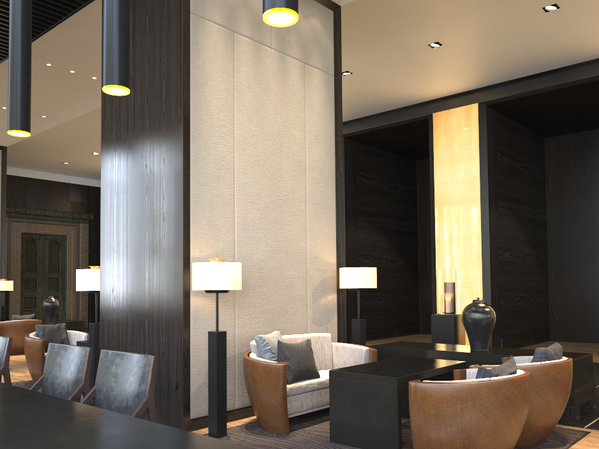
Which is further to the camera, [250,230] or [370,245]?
[370,245]

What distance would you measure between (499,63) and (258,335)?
231 inches

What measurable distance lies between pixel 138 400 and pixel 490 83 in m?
8.41

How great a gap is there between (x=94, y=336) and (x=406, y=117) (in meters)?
7.13

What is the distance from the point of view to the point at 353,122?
11.3m

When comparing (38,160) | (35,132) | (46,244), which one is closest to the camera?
(35,132)

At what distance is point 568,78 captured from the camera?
8.68 meters

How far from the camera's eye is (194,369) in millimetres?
4451

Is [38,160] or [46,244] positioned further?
[46,244]

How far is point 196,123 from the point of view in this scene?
469cm

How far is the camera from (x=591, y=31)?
7.49 m

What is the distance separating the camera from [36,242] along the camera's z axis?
1558 centimetres

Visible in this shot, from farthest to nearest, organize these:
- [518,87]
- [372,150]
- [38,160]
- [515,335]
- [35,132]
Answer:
[38,160], [372,150], [35,132], [515,335], [518,87]

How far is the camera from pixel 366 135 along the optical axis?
11350 mm

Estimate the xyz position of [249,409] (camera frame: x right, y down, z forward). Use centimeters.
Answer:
(-44, 162, 485)

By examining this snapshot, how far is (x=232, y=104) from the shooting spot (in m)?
5.01

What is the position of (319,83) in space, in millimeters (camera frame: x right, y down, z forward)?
(212, -1455, 5974)

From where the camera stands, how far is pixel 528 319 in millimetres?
10417

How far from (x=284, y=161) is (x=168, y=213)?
137 centimetres

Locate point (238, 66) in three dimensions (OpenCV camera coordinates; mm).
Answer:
(-538, -1402, 5112)

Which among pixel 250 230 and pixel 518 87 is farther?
pixel 518 87

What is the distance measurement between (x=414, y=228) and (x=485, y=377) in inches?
405

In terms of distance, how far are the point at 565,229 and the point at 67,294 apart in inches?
508
